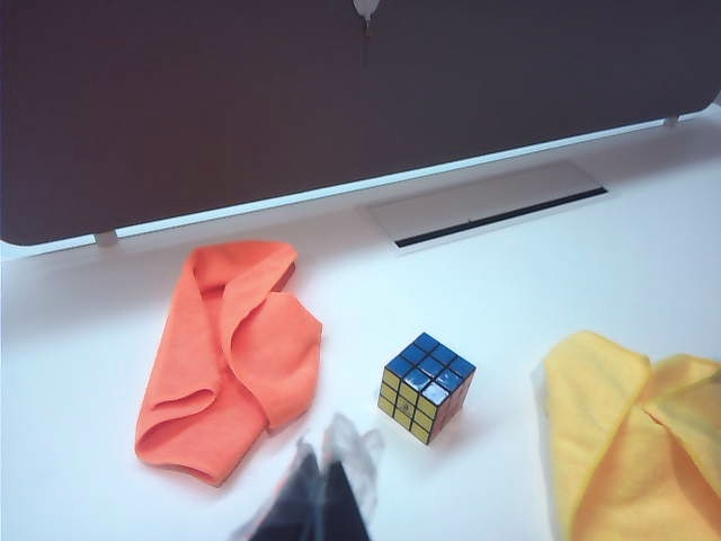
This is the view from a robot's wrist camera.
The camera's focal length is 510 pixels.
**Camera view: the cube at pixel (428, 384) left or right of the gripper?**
Right, that's it.

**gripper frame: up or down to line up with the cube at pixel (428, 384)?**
For pointing at the cube at pixel (428, 384), the required vertical shift in the gripper frame is down.

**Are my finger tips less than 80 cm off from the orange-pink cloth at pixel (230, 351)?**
Yes.

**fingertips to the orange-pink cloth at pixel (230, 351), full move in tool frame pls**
You'd move 11.5 cm to the left, 19.6 cm down and 29.0 cm forward.

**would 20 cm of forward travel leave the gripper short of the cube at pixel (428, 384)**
Yes.

